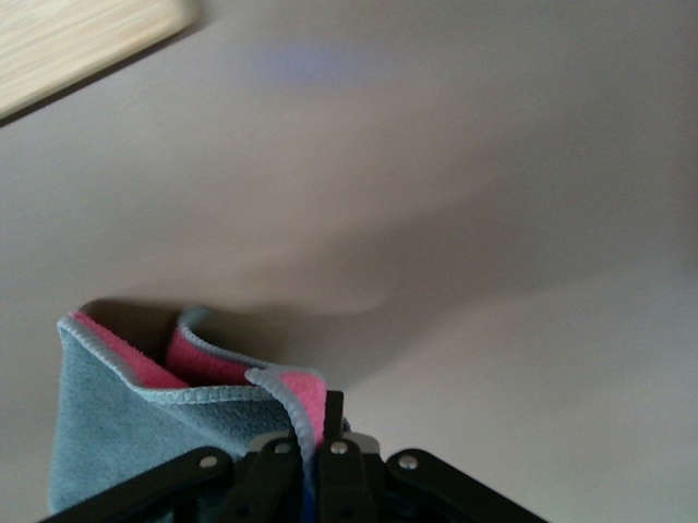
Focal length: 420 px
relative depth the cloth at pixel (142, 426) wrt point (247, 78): 4 centimeters
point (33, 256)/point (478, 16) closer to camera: point (478, 16)
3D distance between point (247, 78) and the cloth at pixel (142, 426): 16 centimeters
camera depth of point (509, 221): 19 centimeters
